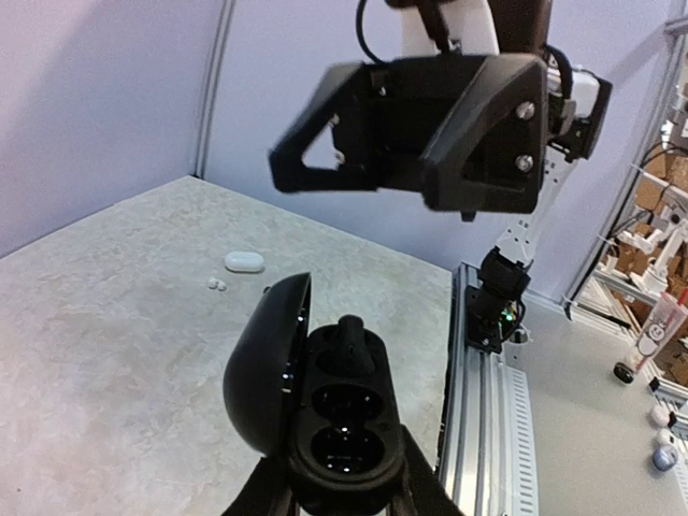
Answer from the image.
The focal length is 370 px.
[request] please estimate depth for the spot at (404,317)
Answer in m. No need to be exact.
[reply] 0.60
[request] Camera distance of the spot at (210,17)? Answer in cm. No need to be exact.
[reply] 72
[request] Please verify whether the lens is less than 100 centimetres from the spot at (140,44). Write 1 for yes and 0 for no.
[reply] 1
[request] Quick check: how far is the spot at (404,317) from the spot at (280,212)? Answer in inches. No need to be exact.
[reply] 16
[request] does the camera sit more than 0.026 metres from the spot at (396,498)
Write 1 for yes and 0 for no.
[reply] 1
